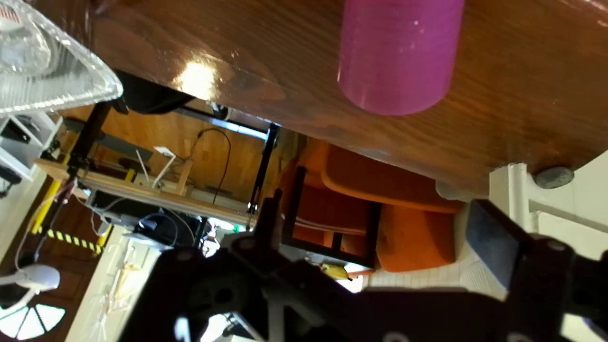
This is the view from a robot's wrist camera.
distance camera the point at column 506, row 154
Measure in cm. 36 cm.
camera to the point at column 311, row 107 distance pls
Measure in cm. 36 cm.
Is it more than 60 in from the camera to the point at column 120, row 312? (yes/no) Yes.
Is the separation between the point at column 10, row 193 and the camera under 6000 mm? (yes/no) Yes.
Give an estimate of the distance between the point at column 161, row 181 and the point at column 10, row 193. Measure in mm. 1266 mm.
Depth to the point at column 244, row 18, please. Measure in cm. 27 cm.
